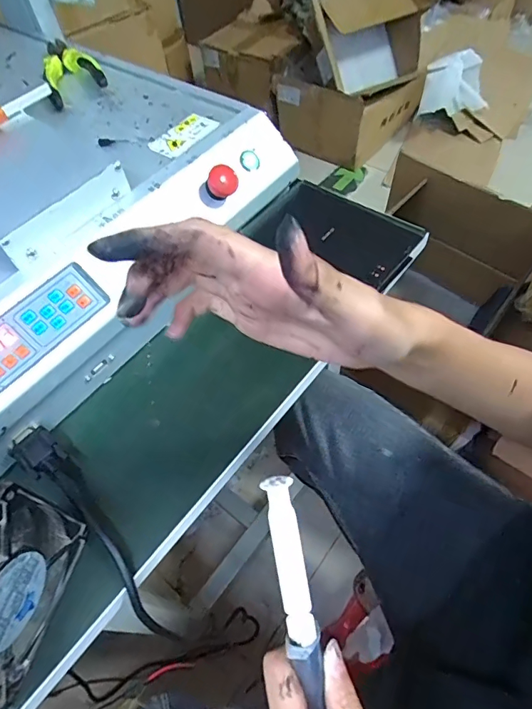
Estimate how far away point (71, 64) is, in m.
0.50
